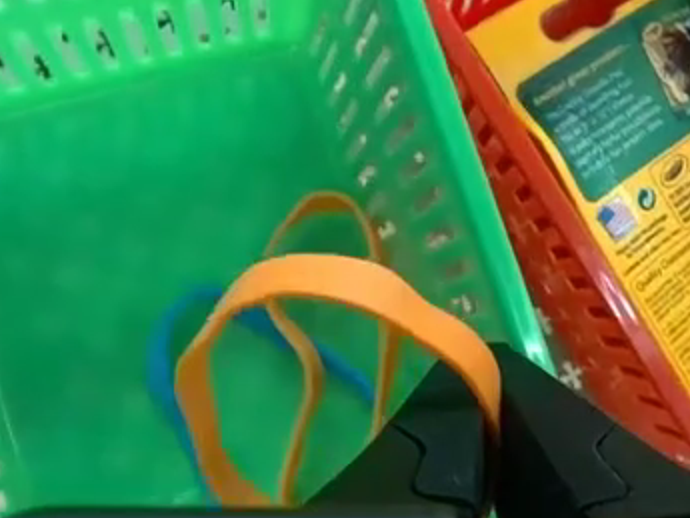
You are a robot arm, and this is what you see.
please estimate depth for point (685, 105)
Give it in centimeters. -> 15.9 cm
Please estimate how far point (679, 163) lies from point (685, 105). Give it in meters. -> 0.016 m
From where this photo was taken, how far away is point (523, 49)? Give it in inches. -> 6.0 in
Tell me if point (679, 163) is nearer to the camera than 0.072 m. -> nope
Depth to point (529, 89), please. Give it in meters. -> 0.152 m
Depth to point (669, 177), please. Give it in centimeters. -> 15.6 cm
